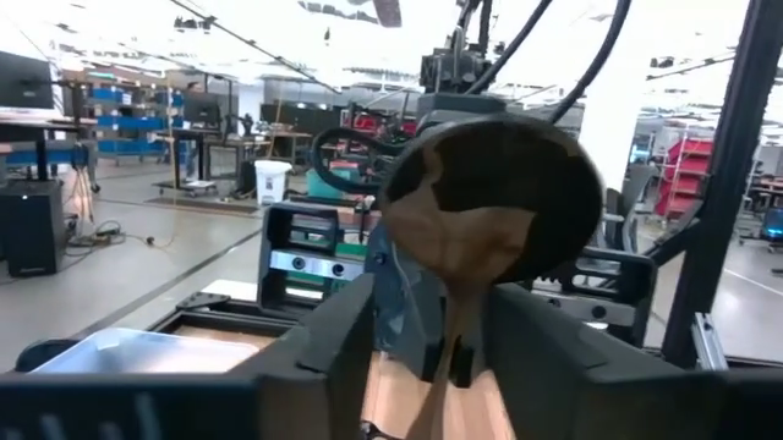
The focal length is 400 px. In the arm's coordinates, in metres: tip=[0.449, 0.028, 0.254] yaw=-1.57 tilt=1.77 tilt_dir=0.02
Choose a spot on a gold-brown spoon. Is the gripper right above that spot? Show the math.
Gold-brown spoon: at (497, 194)
Going straight down, the gripper lands at: (423, 352)
Error right in the image ≈ 0.010 m
Error up in the image ≈ -0.016 m (measured in the arm's xy plane; from this camera angle, the point appears above the landing spot)
Image right, in the arm's axes = (cos(yaw), sin(yaw)) = (cos(-1.57), sin(-1.57)) = (0.001, -1.000)
Image up, in the arm's axes = (-sin(yaw), cos(yaw)) = (1.000, 0.001)
Move = error right · image right + error up · image up = 0.010 · (0.001, -1.000) + (-0.016) · (1.000, 0.001) = (-0.016, -0.010) m
Goal = tip + move = (0.449, 0.028) + (-0.016, -0.010) = (0.433, 0.018) m
Length of the move = √((-0.016)² + (-0.010)²) = 0.019 m
Lined up (within 0.02 m)? 0.019 < 0.02, so yes
